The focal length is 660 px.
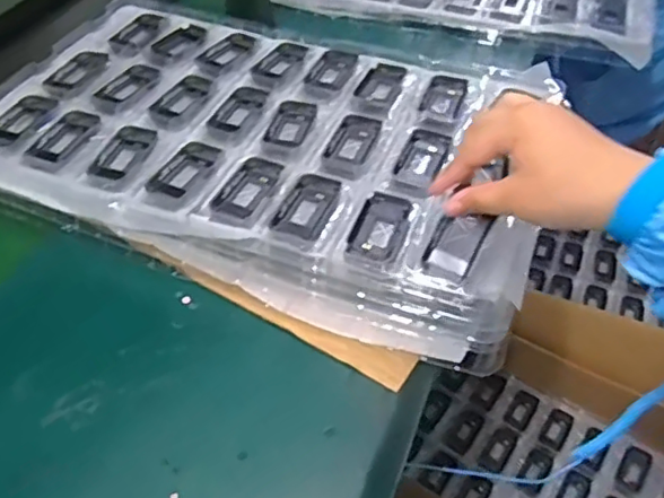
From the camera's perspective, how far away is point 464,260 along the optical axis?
0.482 meters

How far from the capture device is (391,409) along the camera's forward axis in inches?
18.49

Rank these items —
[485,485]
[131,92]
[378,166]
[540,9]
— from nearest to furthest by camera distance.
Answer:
[378,166], [131,92], [540,9], [485,485]

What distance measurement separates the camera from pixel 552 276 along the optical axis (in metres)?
1.241

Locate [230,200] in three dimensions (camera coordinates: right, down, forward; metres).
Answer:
(-0.083, -0.039, 0.530)

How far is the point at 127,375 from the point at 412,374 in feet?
0.683

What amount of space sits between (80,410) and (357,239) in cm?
23.4

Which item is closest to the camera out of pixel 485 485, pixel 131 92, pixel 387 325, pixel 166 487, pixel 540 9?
pixel 166 487

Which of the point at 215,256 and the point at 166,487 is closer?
the point at 166,487

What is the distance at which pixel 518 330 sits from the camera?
1219 millimetres

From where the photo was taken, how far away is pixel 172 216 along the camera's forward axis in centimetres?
51.7

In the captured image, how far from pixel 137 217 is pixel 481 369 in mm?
290

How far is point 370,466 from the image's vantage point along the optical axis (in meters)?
0.440

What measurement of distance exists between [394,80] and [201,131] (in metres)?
0.198

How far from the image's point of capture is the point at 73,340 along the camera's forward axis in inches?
19.20

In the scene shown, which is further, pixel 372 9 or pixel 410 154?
pixel 372 9

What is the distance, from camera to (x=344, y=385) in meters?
0.480

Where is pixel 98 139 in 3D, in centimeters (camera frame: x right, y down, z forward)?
(-21.1, -9.9, 58.2)

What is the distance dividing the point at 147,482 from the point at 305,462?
0.339ft

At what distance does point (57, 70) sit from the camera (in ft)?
2.137

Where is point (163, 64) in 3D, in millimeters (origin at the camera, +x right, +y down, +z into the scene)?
(-176, -190, 670)

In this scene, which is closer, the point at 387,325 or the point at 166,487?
the point at 166,487

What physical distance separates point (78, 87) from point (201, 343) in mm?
304
